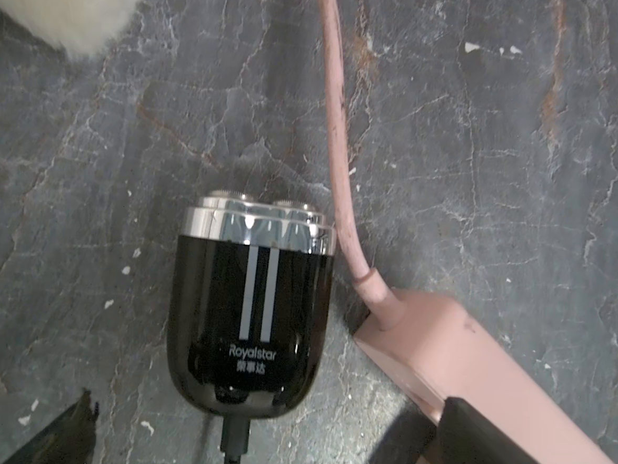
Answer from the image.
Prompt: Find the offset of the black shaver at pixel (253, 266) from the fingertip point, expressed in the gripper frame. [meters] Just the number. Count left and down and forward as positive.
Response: 0.004, -0.030, 0.026

